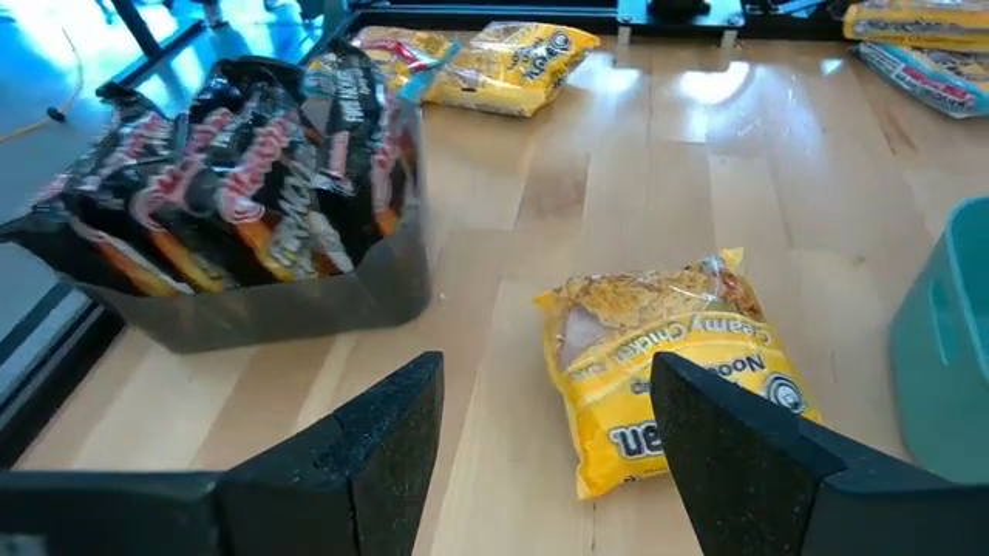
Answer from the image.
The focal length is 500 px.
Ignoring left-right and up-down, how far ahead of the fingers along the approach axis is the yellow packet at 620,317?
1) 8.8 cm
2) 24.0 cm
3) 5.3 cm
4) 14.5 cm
4) 14.5 cm

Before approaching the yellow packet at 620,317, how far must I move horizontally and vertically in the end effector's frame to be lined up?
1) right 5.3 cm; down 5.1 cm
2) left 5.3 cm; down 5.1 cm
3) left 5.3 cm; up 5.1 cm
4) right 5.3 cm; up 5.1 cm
1) right 5.3 cm; down 5.1 cm

